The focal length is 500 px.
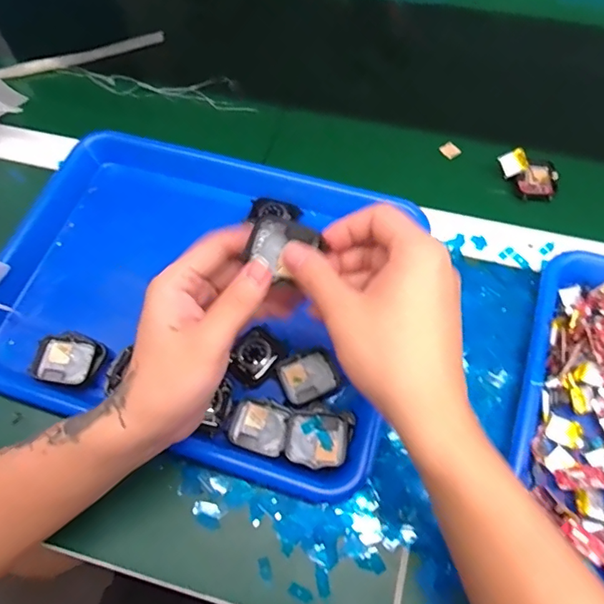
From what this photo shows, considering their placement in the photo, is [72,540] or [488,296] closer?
[72,540]

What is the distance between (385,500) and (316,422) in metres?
0.07

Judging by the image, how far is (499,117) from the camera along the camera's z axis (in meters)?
0.89

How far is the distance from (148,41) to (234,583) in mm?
558

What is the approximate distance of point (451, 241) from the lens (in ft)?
1.43

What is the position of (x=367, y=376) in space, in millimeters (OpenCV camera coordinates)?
(32, 37, 246)

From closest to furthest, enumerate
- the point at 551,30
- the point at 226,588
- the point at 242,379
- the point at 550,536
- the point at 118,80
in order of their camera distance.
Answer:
the point at 550,536 → the point at 226,588 → the point at 242,379 → the point at 118,80 → the point at 551,30

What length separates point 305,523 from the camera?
0.34 meters

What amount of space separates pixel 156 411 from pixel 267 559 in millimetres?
141

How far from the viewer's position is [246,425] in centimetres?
36.7

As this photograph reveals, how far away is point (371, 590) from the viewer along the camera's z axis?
32.8 cm

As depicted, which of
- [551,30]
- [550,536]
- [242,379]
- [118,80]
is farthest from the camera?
[551,30]

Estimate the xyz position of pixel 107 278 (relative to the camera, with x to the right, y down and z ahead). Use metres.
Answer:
(-0.195, -0.023, 0.501)

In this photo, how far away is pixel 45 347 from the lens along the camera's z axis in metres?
0.38

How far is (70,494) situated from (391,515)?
0.679ft

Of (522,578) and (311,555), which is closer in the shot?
(522,578)

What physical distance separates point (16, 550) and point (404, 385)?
0.26 metres

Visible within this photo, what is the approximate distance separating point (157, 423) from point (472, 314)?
10.32 inches

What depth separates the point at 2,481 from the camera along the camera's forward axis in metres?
0.29

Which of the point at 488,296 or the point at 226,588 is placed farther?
the point at 488,296

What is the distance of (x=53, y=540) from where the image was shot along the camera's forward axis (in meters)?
0.34

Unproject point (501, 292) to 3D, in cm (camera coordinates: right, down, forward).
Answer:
(16.7, -0.8, 41.7)

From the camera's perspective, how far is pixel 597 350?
0.37m
